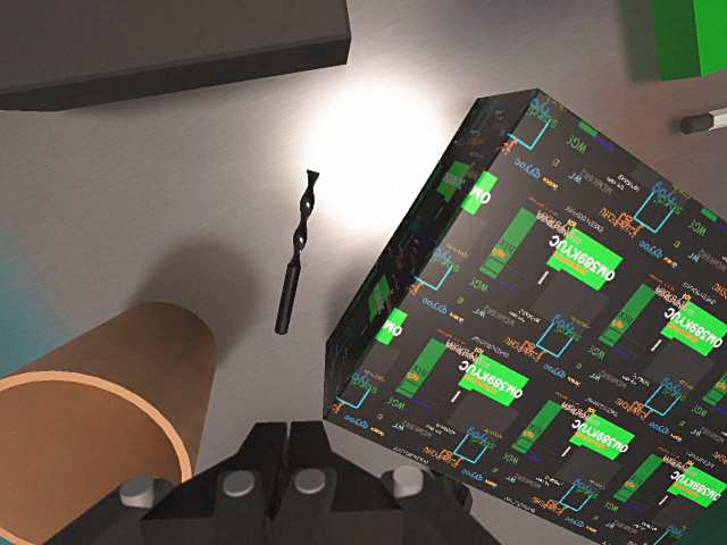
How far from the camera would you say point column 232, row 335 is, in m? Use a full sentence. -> Looking through the camera, point column 232, row 335 is about 0.215 meters away.
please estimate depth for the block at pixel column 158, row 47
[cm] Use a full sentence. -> From the lens, the block at pixel column 158, row 47 is about 11.9 centimeters away.
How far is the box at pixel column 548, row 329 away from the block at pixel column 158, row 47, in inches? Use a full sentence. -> The estimated distance from the block at pixel column 158, row 47 to the box at pixel column 548, row 329 is 5.8 inches.
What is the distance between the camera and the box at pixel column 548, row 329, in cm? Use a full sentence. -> The depth of the box at pixel column 548, row 329 is 15.6 centimeters.
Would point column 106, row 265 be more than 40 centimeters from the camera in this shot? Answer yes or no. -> no
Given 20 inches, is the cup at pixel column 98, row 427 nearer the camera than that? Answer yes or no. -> yes
